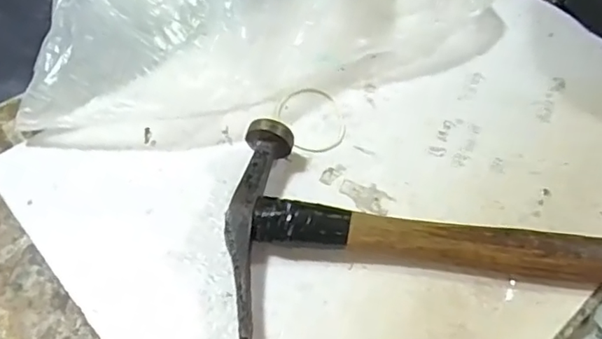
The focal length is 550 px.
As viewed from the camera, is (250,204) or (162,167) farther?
(162,167)

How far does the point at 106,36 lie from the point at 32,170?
0.102 metres

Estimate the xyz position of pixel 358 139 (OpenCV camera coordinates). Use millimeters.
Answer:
(36, -19, 350)

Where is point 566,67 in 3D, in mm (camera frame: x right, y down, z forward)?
(186, -71, 389)

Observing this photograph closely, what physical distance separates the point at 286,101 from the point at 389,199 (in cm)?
9.7

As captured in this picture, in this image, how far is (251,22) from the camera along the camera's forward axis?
37.0 cm

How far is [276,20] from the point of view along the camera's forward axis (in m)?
0.380

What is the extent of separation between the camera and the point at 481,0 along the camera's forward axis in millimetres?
400

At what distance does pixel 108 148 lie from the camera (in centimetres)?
34.2

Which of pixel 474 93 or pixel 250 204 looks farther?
pixel 474 93

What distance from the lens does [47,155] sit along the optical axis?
1.116 feet

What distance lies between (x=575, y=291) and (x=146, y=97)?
277 millimetres

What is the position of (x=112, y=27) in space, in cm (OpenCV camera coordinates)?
(-12.8, -9.6, 37.6)

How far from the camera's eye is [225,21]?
37.1 centimetres

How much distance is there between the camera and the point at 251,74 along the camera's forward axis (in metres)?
0.365

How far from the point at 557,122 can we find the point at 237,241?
224 millimetres

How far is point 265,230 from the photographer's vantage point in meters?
0.292

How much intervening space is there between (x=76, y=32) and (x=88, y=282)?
0.548 feet

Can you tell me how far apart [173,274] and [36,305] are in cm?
7.0

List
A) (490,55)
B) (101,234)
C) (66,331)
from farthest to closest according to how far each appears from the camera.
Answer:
(490,55) → (101,234) → (66,331)

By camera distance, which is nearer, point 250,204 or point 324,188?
point 250,204

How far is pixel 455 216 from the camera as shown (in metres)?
0.321

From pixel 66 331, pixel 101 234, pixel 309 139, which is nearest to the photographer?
pixel 66 331
